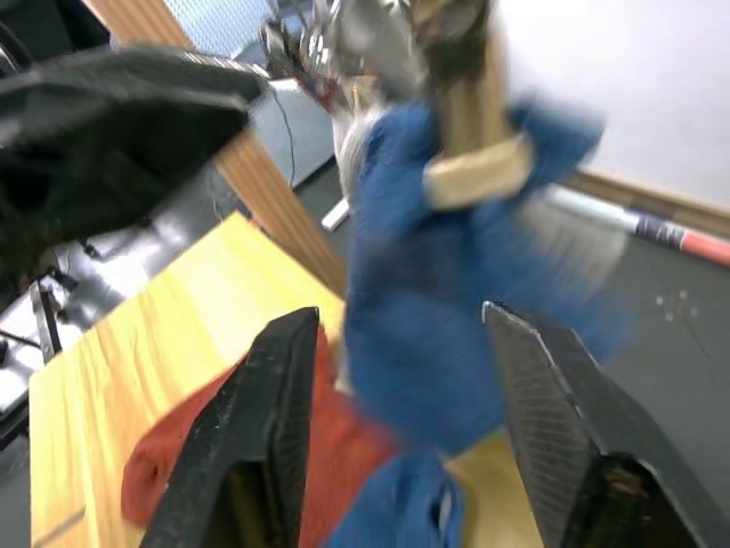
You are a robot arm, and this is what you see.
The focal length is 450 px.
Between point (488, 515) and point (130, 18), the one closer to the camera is point (488, 515).
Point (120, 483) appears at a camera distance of 34 centimeters.
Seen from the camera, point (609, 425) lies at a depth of 6 centimeters.
